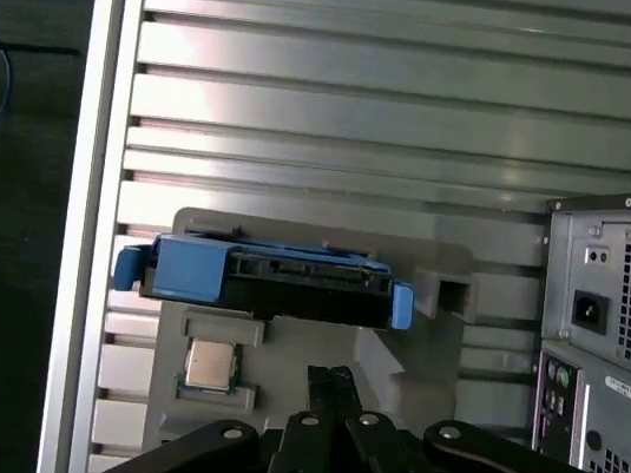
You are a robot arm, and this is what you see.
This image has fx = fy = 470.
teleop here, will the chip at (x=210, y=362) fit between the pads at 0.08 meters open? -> yes
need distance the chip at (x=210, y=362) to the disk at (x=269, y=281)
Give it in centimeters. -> 16.4 centimeters
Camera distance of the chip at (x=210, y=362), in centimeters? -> 31.9 centimeters
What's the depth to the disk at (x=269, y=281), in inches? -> 7.3 inches
